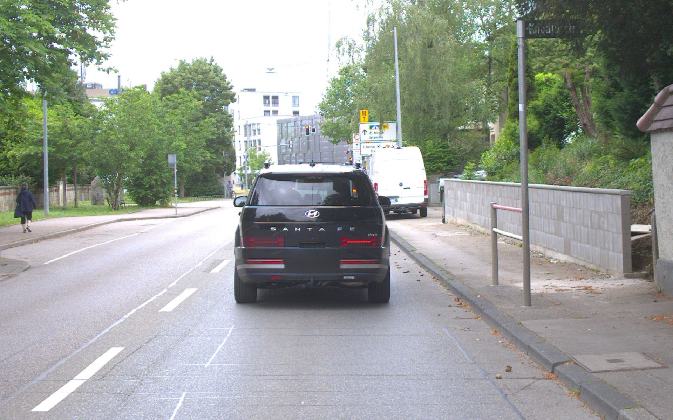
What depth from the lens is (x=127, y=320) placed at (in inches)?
484

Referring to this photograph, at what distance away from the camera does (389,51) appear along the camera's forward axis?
6166cm

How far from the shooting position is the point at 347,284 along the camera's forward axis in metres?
14.3

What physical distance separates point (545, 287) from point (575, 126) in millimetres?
19539

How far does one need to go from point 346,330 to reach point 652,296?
3.49 metres

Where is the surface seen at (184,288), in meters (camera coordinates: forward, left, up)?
(15.93, 1.98, -1.09)

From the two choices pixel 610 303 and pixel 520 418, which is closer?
pixel 520 418

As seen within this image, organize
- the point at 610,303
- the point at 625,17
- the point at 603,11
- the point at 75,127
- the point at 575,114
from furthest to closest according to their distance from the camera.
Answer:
the point at 75,127
the point at 575,114
the point at 610,303
the point at 603,11
the point at 625,17

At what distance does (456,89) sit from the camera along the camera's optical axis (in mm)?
57808

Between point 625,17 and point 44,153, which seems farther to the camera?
point 44,153

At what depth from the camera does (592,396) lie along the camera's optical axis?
25.9 feet

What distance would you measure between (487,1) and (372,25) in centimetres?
780

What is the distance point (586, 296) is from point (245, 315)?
12.3 ft

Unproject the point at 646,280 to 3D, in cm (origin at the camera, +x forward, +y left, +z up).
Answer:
(1452, -378, -90)

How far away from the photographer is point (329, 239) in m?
13.4

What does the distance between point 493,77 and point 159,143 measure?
844 inches

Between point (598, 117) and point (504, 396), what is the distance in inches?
851

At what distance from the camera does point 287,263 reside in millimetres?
13407

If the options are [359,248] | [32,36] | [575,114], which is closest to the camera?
[359,248]

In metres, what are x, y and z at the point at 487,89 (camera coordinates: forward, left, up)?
(58.76, -7.48, 5.65)

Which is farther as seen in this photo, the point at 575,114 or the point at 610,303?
the point at 575,114

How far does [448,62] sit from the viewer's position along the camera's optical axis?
56.0 metres

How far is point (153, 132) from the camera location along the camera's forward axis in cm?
6324
